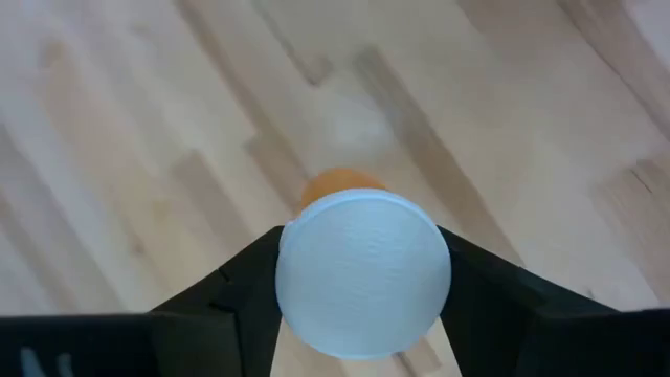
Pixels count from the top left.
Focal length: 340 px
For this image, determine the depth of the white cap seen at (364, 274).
~8.4 cm.
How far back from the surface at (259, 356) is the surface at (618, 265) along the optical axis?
~9.8 cm.
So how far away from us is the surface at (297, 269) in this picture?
~8.3 cm.
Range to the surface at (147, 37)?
~22.3 cm.
